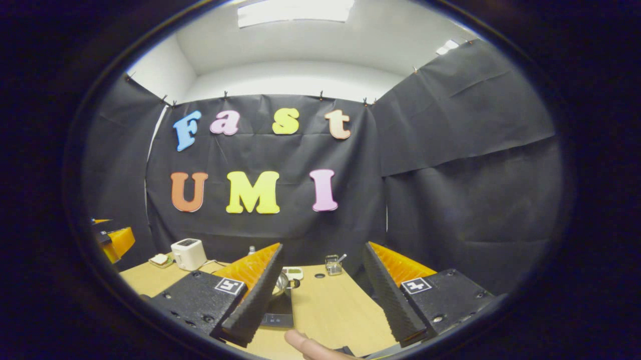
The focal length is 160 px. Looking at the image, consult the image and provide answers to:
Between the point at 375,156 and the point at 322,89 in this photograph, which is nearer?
the point at 375,156

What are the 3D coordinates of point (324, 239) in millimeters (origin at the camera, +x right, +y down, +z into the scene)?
(19, 414, 988)

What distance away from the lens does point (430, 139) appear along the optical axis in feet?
2.12

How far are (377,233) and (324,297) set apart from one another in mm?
655

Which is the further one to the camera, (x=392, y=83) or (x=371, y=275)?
(x=392, y=83)

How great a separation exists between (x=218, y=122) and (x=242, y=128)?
0.23m

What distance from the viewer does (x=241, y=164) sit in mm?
972

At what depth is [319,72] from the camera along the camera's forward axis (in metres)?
1.58

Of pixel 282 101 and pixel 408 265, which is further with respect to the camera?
pixel 282 101

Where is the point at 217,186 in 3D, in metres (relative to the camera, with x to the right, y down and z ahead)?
(-0.696, 0.026, 0.912)

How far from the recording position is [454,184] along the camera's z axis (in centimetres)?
52.2

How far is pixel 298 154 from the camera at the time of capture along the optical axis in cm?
105.8

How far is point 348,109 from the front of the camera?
1.18 meters

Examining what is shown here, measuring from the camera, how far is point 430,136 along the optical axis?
25.34 inches

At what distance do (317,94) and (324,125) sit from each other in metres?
0.40

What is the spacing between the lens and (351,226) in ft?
3.33

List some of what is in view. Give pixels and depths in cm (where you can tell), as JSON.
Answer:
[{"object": "small dish", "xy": [294, 273], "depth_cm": 70.4}, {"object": "cooktop", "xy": [278, 314]}]

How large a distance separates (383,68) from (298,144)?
2333 mm
